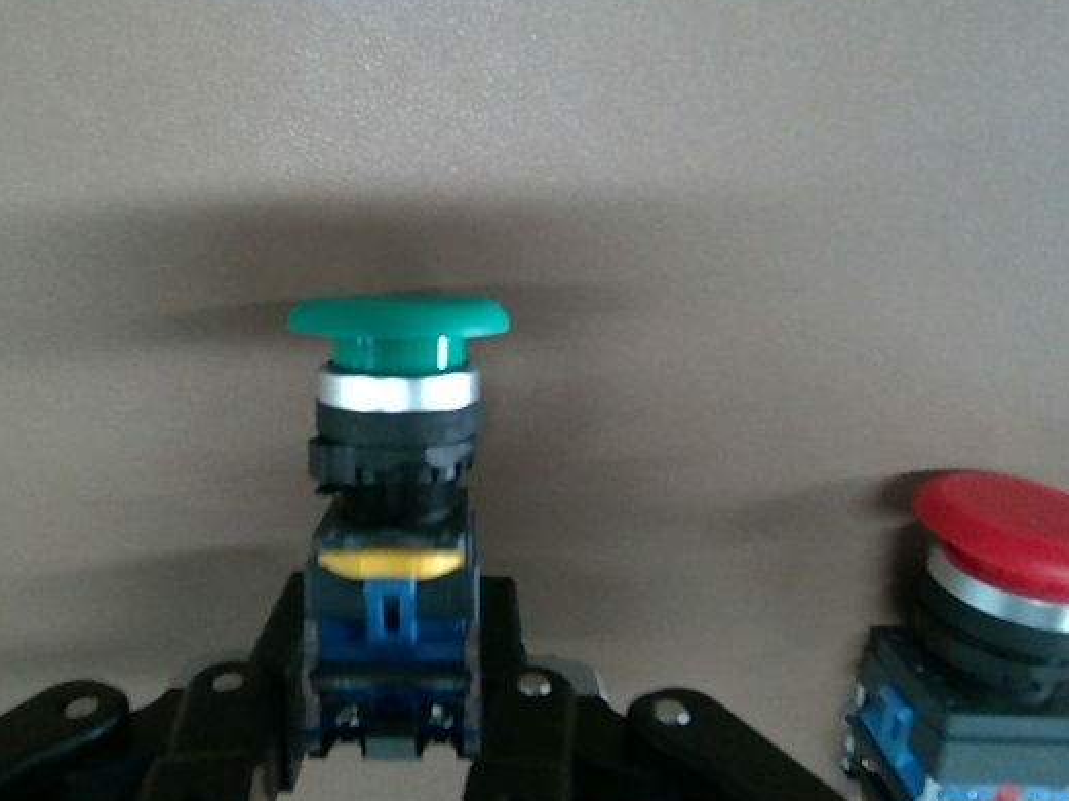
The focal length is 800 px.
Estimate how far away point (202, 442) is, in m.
0.163
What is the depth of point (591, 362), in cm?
16.1
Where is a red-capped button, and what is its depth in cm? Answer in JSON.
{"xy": [1020, 537], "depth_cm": 14.5}
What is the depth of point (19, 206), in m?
0.152
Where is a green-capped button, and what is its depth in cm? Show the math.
Location: (386, 333)
Edge pixels: (400, 296), (400, 374)
Span in pixels = 374 - 296 = 78 px
Physical span ≈ 1.2 cm
Depth = focal length × physical span / span in pixels = 800 × 1.2 / 78 = 12.3 cm
